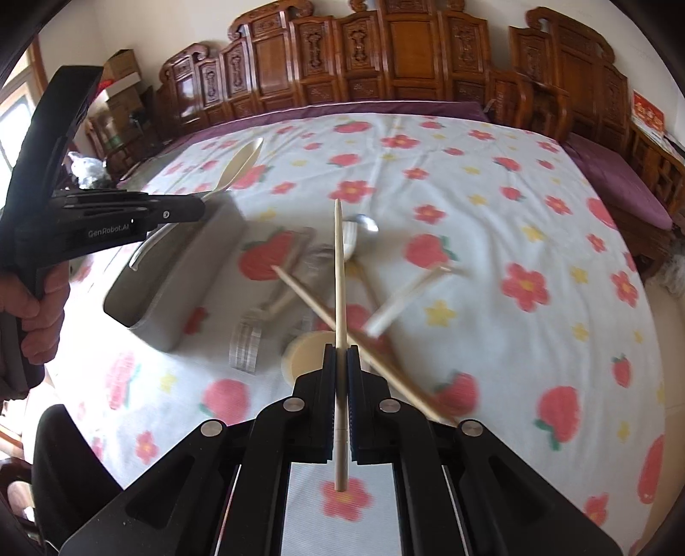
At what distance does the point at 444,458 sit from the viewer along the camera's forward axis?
0.06 m

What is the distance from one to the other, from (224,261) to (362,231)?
167mm

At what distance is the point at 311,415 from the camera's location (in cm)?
7.8

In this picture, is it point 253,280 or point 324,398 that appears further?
point 253,280

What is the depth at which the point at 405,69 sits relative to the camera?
33.00 inches

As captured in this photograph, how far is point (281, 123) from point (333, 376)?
705 millimetres

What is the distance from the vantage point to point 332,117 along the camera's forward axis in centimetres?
55.4

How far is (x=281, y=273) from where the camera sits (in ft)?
0.84

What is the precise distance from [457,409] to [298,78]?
1436mm

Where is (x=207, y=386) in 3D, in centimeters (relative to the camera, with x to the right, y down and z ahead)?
(-12.1, 8.9, 20.5)

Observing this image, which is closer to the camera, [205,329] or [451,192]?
[205,329]

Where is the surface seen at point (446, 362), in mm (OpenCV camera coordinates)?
(82, 57, 187)

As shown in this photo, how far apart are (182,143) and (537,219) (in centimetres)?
172.5

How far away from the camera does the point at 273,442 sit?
62mm

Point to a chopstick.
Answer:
(339, 274)

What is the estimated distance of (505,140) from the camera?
1.294 feet

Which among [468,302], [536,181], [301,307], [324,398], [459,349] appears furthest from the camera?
[536,181]

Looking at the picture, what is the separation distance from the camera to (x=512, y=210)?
0.897 feet
